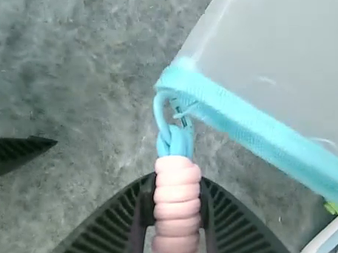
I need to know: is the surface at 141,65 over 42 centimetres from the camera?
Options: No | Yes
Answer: No
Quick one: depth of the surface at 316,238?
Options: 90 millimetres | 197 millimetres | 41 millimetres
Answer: 197 millimetres
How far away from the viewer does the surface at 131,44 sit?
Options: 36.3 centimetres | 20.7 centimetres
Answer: 20.7 centimetres
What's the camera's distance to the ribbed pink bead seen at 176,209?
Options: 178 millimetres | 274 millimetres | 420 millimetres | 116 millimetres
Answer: 116 millimetres
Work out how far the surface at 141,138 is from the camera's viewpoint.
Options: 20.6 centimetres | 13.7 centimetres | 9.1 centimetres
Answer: 20.6 centimetres
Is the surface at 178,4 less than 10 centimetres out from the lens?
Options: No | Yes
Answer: No
